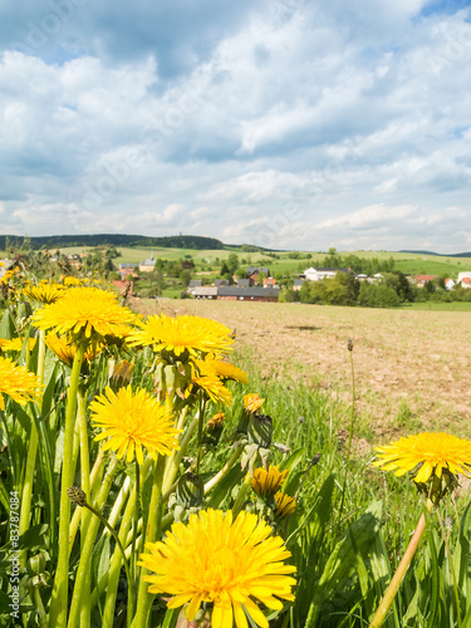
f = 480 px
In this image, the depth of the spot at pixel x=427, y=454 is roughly seven inches.
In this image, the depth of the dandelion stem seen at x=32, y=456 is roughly ten inches.
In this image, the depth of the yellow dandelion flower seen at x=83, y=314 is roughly eight inches.
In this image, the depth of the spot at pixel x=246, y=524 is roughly six inches.
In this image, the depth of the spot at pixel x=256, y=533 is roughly six inches.
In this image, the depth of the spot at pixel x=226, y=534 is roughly six inches.
